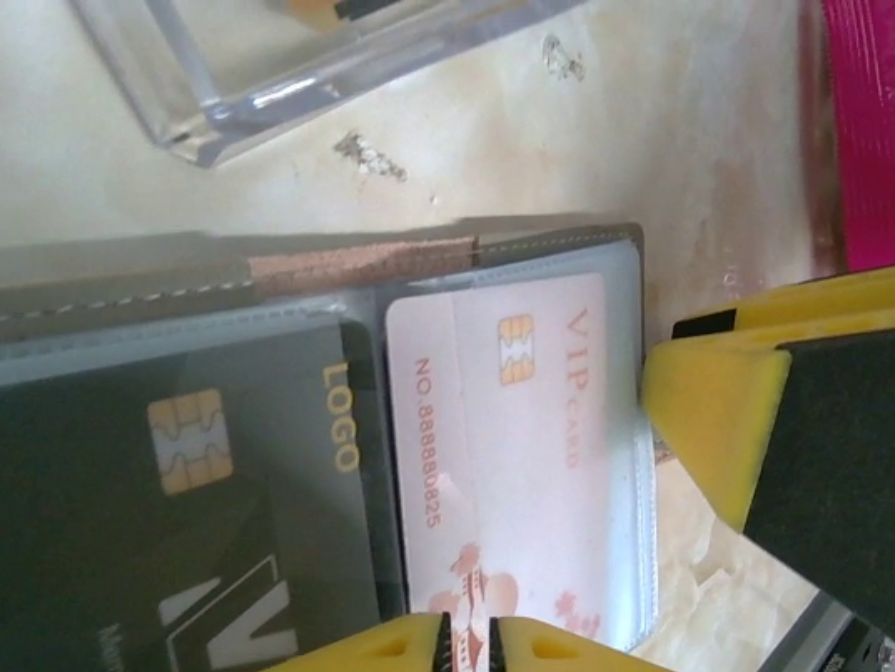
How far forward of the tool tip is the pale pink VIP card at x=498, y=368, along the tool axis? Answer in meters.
0.034 m.
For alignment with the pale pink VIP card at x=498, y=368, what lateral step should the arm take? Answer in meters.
Right by 0.004 m.
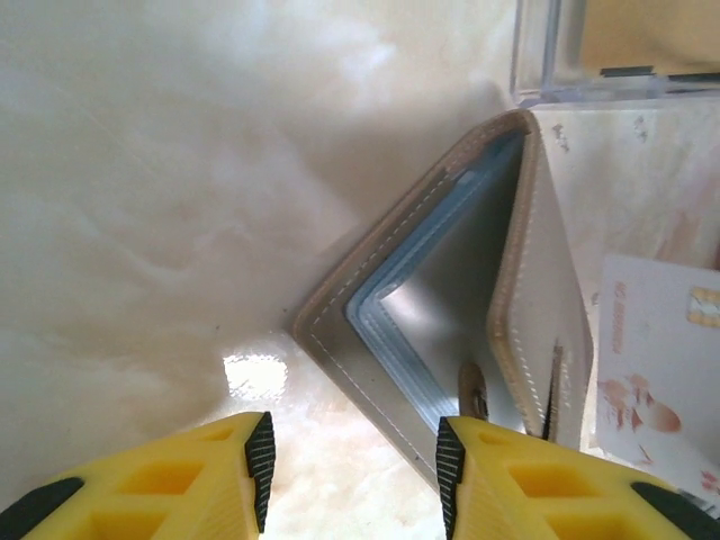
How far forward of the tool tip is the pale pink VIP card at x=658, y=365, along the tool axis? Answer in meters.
0.036 m.
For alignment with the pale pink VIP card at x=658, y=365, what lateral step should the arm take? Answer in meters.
Right by 0.089 m.
